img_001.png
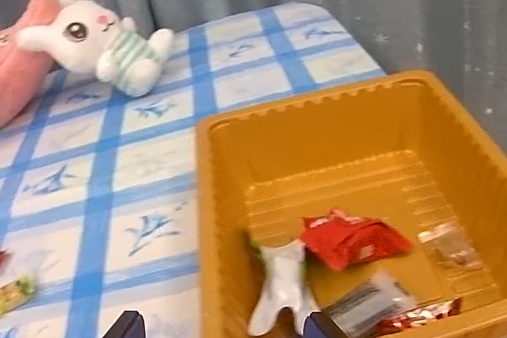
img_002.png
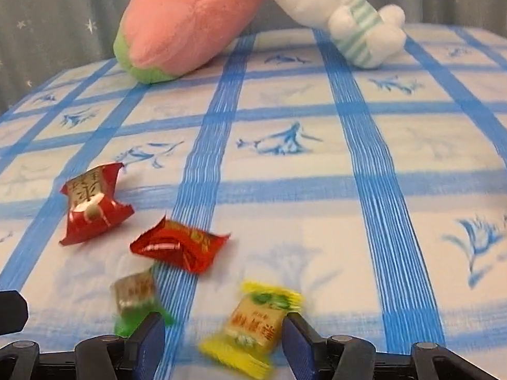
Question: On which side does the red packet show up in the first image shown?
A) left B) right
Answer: B) right

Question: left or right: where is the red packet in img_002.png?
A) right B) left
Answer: B) left

